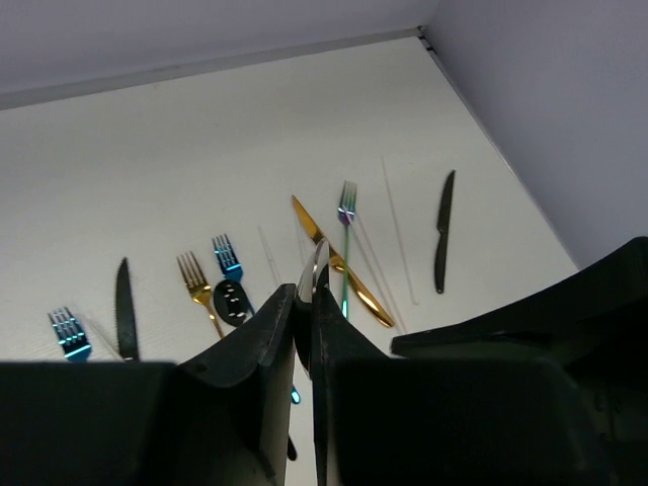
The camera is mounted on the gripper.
(1) Which would the camera see as farther away: point x=609, y=302 or point x=574, y=101?
[A] point x=574, y=101
[B] point x=609, y=302
Solution: A
(2) Which would the camera see as farther away: point x=250, y=178 or point x=265, y=48?
[A] point x=265, y=48
[B] point x=250, y=178
Solution: A
(3) Which would the camera see as farther away: point x=261, y=194 or point x=300, y=441?
[A] point x=300, y=441
[B] point x=261, y=194
Solution: B
(4) what depth is point x=233, y=257 at
[A] 48.1 centimeters
[B] 21.9 centimeters
Solution: A
